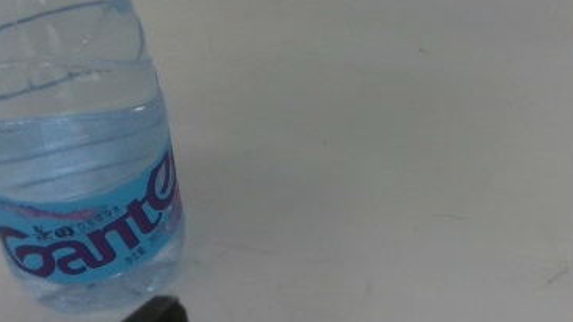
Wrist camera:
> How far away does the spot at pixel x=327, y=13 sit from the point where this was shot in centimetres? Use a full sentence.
Along the camera's viewing axis, the spot at pixel x=327, y=13 is 45.1 cm out.
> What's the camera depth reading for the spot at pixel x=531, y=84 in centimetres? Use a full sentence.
Along the camera's viewing axis, the spot at pixel x=531, y=84 is 38.6 cm out.
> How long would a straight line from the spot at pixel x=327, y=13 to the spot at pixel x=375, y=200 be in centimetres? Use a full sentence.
A string stretched from the spot at pixel x=327, y=13 to the spot at pixel x=375, y=200 would measure 17.4 cm.
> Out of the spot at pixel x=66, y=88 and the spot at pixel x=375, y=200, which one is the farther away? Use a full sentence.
Of the pair the spot at pixel x=66, y=88 and the spot at pixel x=375, y=200, the one farther out is the spot at pixel x=375, y=200.
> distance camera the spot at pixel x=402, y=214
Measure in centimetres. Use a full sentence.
The range from the camera to the spot at pixel x=402, y=214 is 31.0 cm.
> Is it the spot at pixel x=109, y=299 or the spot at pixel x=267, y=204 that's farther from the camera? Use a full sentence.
Seen from the camera, of the spot at pixel x=109, y=299 and the spot at pixel x=267, y=204 the further one is the spot at pixel x=267, y=204.
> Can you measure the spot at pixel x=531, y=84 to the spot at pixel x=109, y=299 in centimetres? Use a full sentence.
The estimated distance from the spot at pixel x=109, y=299 to the spot at pixel x=531, y=84 is 25.0 cm.
